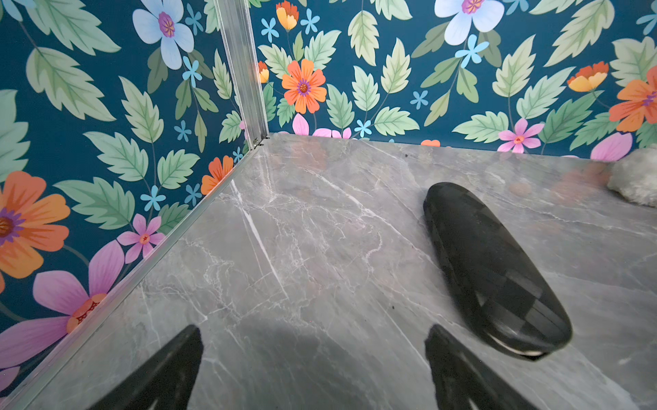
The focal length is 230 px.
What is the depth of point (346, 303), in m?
0.195
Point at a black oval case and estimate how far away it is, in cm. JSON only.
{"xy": [494, 270], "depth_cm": 17.1}
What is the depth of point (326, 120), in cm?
44.3
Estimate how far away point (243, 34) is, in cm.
39.0
